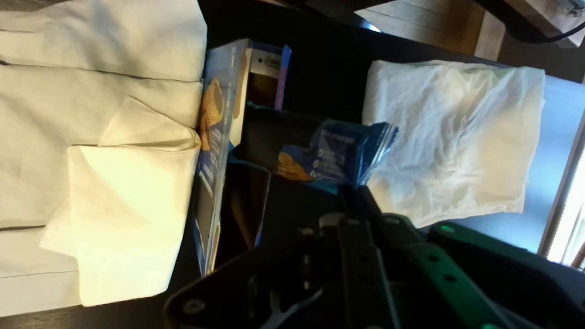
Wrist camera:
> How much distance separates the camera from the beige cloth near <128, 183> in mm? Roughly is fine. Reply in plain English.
328 mm.
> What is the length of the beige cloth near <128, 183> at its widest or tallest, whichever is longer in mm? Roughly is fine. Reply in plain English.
I'd guess 171 mm.
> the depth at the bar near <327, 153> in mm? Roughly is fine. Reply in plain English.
Close to 162 mm.
